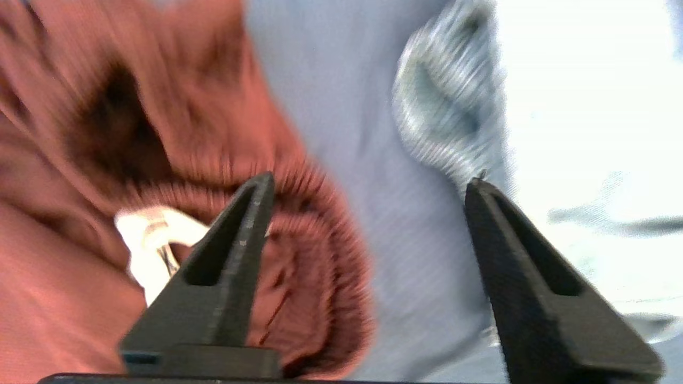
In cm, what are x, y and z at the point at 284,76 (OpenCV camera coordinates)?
(-4.3, -9.1, 26.1)

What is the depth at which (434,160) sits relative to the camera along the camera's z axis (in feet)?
0.912

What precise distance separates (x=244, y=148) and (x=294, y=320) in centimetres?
12.6

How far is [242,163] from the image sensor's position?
0.781 feet

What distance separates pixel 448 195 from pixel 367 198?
0.068m

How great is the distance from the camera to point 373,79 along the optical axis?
0.901 feet

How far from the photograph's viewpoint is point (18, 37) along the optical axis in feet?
0.644

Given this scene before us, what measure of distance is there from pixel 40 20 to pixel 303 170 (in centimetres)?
17.6

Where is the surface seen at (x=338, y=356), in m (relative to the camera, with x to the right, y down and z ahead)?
(-0.002, 0.113, 0.247)

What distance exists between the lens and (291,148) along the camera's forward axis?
25.5cm

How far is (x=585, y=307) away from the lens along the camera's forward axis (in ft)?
0.239

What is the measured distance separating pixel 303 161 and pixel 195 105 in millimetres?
82

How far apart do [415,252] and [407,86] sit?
0.435 feet

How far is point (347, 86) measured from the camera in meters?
0.271

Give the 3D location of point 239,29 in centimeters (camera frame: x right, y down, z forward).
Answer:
(-7.2, -11.8, 24.3)

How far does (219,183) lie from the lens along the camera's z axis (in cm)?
23.2

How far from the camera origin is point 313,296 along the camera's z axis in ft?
0.804
